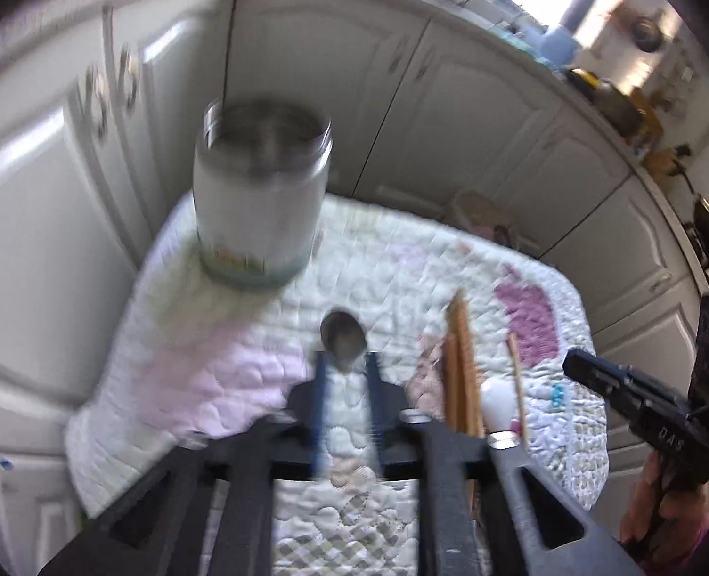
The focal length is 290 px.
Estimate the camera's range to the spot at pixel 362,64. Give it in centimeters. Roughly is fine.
56 cm
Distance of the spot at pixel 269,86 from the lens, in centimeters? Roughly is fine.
61 cm
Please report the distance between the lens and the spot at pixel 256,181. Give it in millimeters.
146 mm
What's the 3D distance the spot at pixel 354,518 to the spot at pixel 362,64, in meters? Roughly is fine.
0.82 m
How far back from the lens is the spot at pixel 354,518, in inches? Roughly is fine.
6 in
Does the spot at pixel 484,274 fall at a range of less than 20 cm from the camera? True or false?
false
